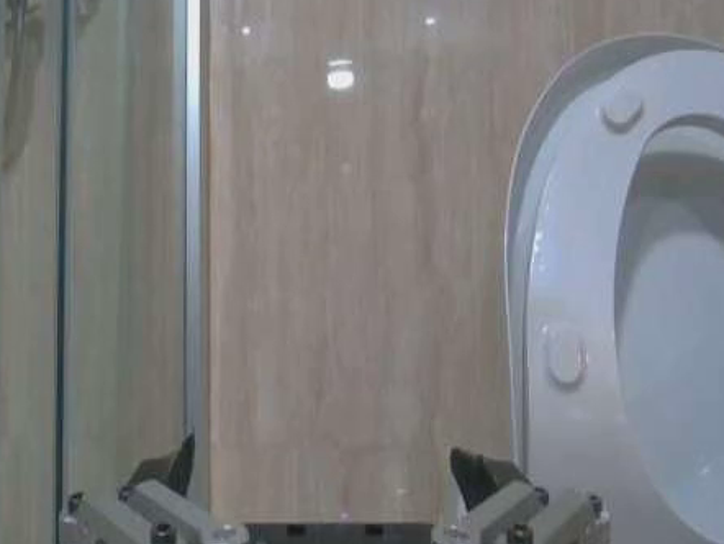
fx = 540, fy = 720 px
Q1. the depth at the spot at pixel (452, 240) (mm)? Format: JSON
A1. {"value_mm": 845}

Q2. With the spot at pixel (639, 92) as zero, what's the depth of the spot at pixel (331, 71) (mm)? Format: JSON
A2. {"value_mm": 315}

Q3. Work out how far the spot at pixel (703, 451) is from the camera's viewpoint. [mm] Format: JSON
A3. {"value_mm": 559}

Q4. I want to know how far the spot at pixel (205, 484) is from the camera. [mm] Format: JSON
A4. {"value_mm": 759}

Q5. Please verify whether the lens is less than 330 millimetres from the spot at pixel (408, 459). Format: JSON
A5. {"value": false}

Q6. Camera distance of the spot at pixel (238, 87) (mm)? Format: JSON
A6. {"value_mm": 875}

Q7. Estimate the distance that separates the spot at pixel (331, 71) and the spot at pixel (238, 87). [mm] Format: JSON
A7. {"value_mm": 157}

